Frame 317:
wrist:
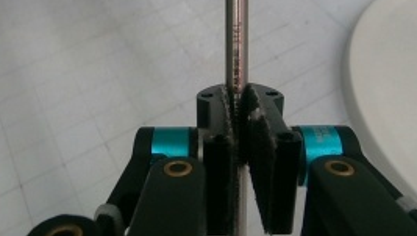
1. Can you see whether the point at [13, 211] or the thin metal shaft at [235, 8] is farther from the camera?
the point at [13, 211]
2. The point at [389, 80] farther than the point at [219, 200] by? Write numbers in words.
twelve centimetres
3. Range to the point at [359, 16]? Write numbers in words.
twenty-two centimetres
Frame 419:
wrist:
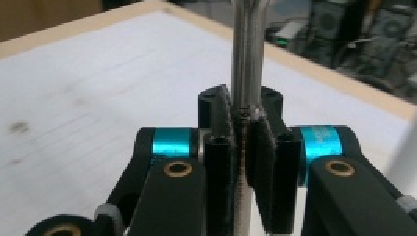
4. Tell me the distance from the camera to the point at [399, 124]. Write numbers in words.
forty centimetres
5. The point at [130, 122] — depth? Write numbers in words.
thirty-nine centimetres
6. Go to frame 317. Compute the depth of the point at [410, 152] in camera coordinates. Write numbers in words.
eighteen centimetres
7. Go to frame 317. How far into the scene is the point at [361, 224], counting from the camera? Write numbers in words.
six centimetres
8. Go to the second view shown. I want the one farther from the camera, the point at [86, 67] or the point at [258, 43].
the point at [86, 67]
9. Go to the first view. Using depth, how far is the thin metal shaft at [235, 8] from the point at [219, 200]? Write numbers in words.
five centimetres
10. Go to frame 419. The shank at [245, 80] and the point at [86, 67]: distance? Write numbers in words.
forty-three centimetres
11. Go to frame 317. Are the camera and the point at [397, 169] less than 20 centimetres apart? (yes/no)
yes
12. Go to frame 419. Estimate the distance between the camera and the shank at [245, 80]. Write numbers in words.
nine centimetres
